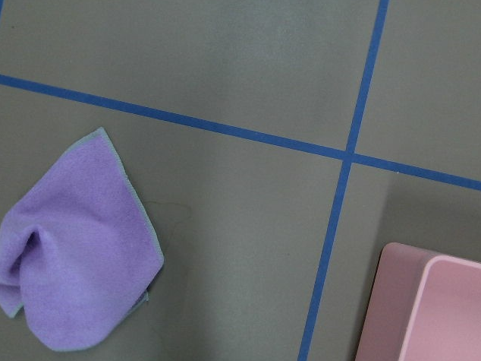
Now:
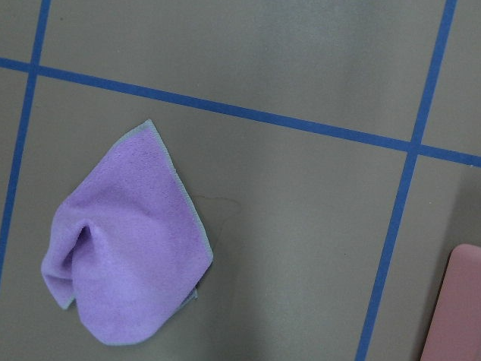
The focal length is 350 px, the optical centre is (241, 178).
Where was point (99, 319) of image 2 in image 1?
[47, 325]
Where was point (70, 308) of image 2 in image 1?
[18, 316]
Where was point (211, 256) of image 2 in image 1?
[162, 259]
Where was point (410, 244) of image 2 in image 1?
[347, 244]
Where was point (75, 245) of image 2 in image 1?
[23, 250]
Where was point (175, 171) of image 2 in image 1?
[127, 177]
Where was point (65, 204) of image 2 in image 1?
[14, 210]
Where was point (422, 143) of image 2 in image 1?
[356, 152]
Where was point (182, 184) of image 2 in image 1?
[134, 190]
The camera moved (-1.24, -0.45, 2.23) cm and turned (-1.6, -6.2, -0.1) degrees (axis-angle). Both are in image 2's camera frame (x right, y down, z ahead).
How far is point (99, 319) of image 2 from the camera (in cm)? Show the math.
In image 1: (47, 325)
Lens distortion: small
With the camera's turn undone = (47, 325) rotated by (1.6, 6.2, 0.1) degrees = (95, 306)
Parallax in y = 306 - 319 = -13 px
Pixels from centre = 306 - 178 = 128 px
Depth = (focal length * move down - pixels from centre * move ahead) / parallax = (350 * (-0.45) - 128 * 2.23) / (-13) = (-157.5 - 285.44) / (-13) = -442.94 / (-13) = 34.1 cm
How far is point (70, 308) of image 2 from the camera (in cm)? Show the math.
In image 1: (18, 316)
Lens distortion: small
With the camera's turn undone = (18, 316) rotated by (1.6, 6.2, 0.1) degrees = (70, 297)
Parallax in y = 297 - 308 = -11 px
Pixels from centre = 297 - 178 = 119 px
Depth = (focal length * move down - pixels from centre * move ahead) / parallax = (350 * (-0.45) - 119 * 2.23) / (-11) = (-157.5 - 265.37) / (-11) = -422.87 / (-11) = 38.4 cm
